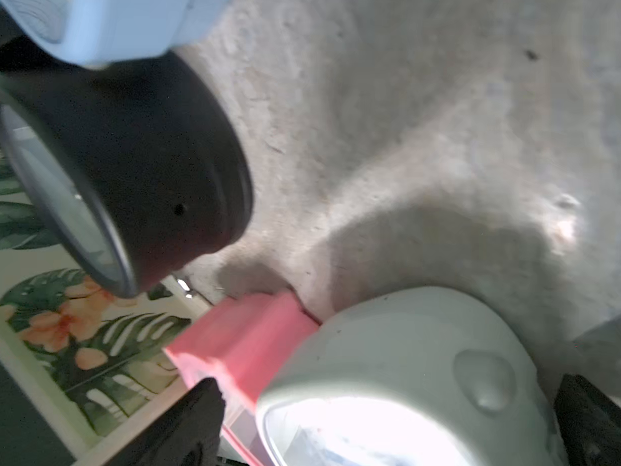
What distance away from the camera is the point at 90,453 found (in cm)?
20.5

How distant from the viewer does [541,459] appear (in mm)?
73

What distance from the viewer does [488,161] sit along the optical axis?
0.076 metres

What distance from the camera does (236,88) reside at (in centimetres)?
12.5

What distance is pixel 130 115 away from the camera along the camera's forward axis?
0.401 feet

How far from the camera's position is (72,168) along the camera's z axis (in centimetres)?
11.6

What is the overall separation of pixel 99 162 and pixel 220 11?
5.6 cm

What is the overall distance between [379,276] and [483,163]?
0.189 ft

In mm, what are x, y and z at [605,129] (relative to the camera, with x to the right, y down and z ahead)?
(60, -19, 56)

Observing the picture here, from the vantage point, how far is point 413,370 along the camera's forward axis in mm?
77

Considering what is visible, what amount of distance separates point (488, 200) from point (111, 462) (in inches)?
3.83

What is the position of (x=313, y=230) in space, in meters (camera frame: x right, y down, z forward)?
(0.002, -0.001, 0.136)

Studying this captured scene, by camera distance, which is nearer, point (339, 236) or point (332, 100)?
point (332, 100)

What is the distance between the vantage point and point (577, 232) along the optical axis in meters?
0.070

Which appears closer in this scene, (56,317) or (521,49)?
(521,49)

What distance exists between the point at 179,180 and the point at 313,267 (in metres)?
0.059

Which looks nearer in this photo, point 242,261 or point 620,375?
point 620,375

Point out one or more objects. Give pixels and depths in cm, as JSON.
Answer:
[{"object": "white clock", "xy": [414, 376], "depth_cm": 7.6}]
